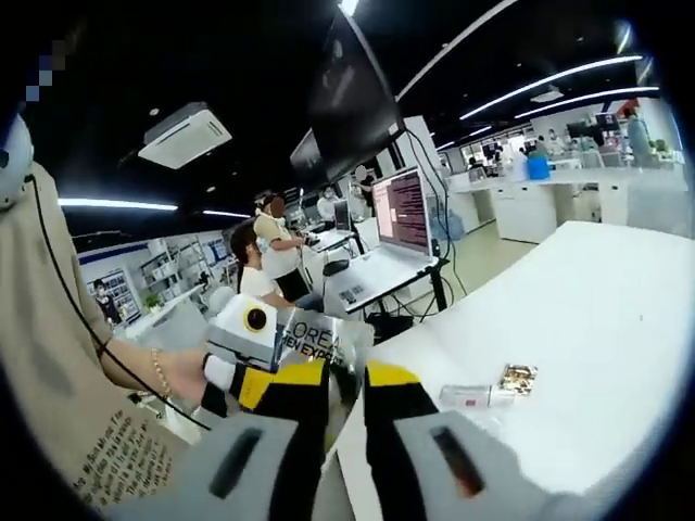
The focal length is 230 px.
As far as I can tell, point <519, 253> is 202.3 centimeters from the camera.
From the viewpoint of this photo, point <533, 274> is 49.3 centimeters away.
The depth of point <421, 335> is 49.9 centimeters.
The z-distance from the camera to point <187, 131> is 176.1 centimeters.
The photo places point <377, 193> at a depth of 77.9 centimeters.
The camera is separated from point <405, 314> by 187.3 centimeters.
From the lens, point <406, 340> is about 50.7 centimeters away.
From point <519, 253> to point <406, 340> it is 237.5 centimeters.
